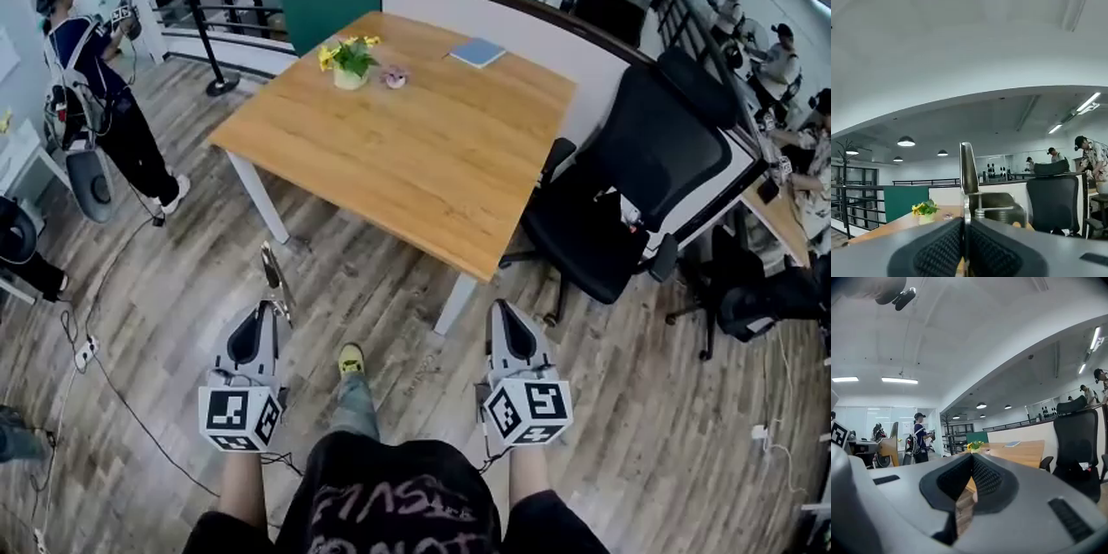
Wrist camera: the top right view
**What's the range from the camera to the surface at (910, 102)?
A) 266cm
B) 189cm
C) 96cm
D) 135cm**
B

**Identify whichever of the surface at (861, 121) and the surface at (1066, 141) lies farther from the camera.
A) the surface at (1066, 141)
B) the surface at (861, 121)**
A

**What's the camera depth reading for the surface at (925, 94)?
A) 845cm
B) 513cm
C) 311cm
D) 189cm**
D

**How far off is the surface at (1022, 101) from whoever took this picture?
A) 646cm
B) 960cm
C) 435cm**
C

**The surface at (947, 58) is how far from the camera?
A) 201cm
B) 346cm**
A

